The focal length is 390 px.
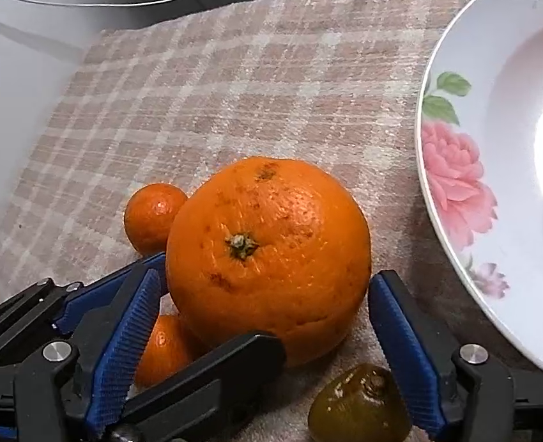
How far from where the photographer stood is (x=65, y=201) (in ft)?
0.902

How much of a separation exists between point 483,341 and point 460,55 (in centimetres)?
10.6

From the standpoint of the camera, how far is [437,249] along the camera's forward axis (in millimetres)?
139

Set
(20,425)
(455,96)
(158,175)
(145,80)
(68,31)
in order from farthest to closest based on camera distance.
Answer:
(68,31) → (145,80) → (158,175) → (455,96) → (20,425)

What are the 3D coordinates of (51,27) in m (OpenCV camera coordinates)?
(-0.241, -0.204, 0.341)

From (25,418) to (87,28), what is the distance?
1.455 ft

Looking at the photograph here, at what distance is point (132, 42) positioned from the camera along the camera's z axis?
333mm

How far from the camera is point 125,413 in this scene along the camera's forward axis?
83 millimetres

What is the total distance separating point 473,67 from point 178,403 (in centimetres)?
15.0

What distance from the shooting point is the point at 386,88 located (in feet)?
0.582

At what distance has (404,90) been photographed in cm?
17.2

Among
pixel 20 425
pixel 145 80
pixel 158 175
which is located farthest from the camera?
pixel 145 80

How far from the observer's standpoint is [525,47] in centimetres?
12.7

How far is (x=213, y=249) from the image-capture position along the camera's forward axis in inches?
4.61

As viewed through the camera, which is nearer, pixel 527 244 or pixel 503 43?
pixel 527 244

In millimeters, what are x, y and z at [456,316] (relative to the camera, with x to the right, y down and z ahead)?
(65, 36, 127)

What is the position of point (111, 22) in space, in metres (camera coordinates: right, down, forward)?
(-0.193, -0.234, 0.400)

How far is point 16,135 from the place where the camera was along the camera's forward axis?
34.2 cm

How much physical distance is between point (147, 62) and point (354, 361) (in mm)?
282

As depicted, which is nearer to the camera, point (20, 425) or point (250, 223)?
point (20, 425)

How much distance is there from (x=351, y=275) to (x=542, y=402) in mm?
67
